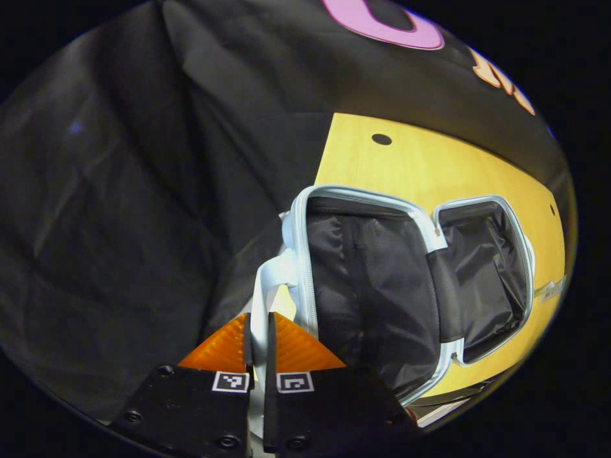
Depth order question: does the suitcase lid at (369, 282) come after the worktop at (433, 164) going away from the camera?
no

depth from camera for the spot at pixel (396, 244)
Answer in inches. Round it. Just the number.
9

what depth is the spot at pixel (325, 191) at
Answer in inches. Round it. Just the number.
8

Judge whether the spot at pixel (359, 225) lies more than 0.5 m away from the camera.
no

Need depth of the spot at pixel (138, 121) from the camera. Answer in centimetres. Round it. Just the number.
25

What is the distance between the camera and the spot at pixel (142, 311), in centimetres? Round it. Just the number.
36

